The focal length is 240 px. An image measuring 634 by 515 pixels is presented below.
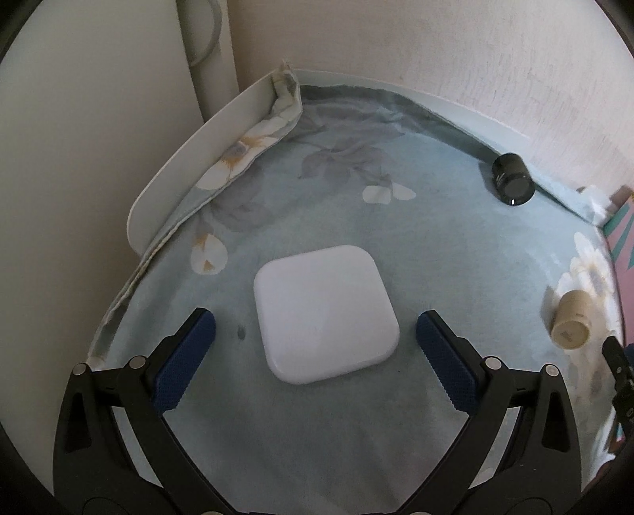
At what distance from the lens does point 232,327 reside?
11.4 centimetres

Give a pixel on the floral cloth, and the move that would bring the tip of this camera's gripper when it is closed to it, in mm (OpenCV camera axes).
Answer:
(356, 222), offset (26, -51, 16)

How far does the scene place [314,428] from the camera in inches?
3.51

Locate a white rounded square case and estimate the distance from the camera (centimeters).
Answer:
[325, 313], 11.1 centimeters

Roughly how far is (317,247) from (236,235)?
49mm

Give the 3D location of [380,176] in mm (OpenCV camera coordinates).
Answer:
(48, -53, 169)

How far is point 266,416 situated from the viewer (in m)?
0.092

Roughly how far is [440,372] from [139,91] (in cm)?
27.1

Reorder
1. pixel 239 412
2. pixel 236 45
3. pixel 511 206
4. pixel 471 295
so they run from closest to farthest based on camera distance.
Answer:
1. pixel 239 412
2. pixel 471 295
3. pixel 511 206
4. pixel 236 45

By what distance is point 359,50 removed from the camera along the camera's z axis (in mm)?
173

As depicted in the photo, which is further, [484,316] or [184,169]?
[184,169]

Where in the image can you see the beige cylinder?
[570, 321]

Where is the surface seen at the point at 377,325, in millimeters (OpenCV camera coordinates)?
(30, 36, 109)

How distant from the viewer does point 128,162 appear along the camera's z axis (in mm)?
152

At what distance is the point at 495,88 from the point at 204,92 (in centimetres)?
28.9

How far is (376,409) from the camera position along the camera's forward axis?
0.093 m

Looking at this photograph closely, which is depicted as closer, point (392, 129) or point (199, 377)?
point (199, 377)

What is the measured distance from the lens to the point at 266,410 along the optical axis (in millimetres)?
93

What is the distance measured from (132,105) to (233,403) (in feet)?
0.732

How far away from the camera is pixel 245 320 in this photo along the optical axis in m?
0.116
